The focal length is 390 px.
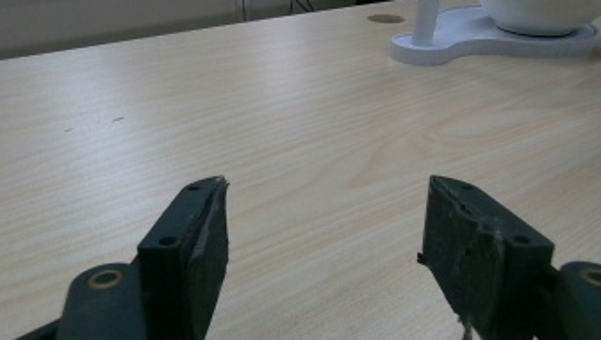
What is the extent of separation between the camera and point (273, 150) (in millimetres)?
241

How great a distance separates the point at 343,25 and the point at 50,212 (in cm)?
39.8

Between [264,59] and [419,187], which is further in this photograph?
[264,59]

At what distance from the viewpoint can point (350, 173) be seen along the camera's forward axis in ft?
0.724

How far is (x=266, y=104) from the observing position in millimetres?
296

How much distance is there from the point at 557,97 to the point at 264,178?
0.253m

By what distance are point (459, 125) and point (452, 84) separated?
0.077 meters

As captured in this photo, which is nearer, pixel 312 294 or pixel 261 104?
pixel 312 294

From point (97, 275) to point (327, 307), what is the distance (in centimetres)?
9.6

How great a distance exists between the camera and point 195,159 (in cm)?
23.1

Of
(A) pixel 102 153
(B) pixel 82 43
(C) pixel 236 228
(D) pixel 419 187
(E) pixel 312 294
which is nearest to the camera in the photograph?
(E) pixel 312 294

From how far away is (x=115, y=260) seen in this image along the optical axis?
0.539 feet

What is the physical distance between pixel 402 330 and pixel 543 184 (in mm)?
133

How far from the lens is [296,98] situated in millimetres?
304

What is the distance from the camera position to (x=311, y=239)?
17.7cm

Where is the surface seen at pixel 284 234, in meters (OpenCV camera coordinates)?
(-0.008, 0.030, 0.179)

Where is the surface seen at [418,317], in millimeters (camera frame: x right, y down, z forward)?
(44, 55, 143)

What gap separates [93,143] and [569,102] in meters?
0.349

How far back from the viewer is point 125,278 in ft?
0.227

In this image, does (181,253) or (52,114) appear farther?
(52,114)

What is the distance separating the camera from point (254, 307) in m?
0.146

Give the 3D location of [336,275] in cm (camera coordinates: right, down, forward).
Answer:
(1.5, 4.4, 16.0)

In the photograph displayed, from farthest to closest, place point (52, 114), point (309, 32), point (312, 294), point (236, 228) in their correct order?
point (309, 32), point (52, 114), point (236, 228), point (312, 294)
